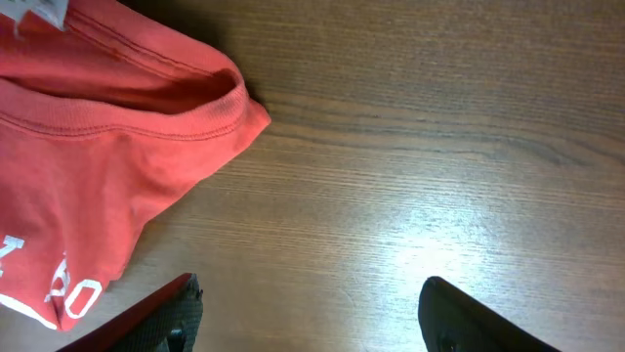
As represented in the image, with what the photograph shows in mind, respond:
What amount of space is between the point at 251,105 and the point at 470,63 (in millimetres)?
133

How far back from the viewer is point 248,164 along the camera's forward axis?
0.22 m

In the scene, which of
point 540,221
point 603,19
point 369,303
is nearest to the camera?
point 603,19

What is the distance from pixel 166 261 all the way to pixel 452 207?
0.723 ft

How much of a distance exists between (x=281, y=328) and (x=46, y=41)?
26.0 cm

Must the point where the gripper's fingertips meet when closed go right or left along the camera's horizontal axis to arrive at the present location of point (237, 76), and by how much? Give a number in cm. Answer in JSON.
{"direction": "left", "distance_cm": 4.0}

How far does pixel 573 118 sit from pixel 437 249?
0.400 feet

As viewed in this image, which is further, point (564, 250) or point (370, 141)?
point (564, 250)

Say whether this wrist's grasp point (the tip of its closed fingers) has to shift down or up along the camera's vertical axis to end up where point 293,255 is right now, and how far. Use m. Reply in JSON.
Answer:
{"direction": "down", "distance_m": 0.027}

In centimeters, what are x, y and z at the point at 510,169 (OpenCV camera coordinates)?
(13.5, -0.3, 21.1)

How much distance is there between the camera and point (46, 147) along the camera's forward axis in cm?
19.4

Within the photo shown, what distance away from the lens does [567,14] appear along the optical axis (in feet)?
0.58

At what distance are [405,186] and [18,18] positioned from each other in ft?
0.81

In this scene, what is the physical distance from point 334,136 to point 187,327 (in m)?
0.15

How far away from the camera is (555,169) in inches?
8.28

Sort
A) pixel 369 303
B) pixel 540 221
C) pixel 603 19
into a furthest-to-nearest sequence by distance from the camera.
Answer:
pixel 369 303
pixel 540 221
pixel 603 19

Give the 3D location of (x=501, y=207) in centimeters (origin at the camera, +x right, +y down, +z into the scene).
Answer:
(13.5, 2.3, 22.2)

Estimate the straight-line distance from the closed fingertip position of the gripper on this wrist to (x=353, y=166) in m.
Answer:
0.13

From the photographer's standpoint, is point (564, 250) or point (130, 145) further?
point (564, 250)

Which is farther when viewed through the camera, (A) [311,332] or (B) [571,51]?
(A) [311,332]

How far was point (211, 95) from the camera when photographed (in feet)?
0.62

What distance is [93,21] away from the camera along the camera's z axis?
0.568 feet

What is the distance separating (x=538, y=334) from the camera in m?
0.27

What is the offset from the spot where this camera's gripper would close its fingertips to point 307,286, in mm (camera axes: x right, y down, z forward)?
(-2, 55, 159)

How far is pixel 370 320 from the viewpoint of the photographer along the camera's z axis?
0.871 feet

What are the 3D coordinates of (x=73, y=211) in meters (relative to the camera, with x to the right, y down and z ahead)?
(-0.157, 0.024, 0.208)

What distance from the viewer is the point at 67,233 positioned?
213 mm
